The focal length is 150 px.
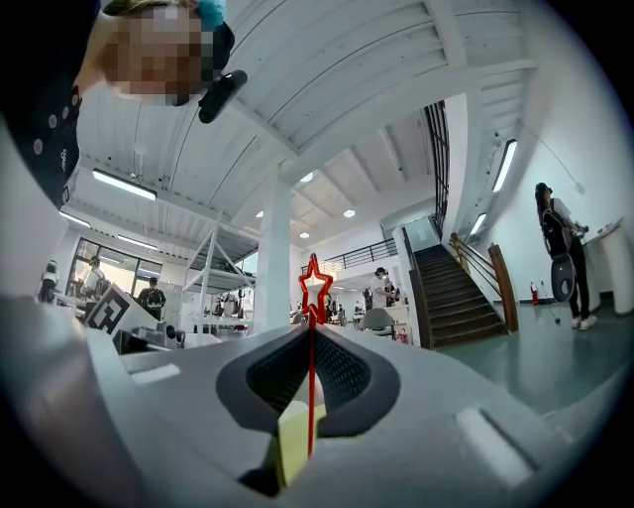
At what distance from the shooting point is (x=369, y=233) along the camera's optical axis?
23.494ft

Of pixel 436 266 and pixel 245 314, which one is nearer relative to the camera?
pixel 436 266

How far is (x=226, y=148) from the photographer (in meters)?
1.432

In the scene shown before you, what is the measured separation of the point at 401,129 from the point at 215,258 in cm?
645.5

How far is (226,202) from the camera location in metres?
2.307

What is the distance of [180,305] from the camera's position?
3.655 meters

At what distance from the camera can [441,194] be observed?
3.372 metres

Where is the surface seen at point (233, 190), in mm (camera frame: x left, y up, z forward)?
(1274, 938, 2069)

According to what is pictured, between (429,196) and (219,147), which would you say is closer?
(219,147)

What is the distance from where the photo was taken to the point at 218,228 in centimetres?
126.1

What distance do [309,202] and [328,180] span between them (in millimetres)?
1505

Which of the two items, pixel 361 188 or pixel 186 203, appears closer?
pixel 186 203

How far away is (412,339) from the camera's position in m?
1.865

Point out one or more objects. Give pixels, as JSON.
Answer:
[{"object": "star stick", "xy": [312, 398]}]

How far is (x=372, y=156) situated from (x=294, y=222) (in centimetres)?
478.7

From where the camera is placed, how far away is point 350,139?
1281mm

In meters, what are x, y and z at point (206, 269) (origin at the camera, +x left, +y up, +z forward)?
(0.859, -0.150, 1.029)

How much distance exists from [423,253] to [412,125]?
4661mm
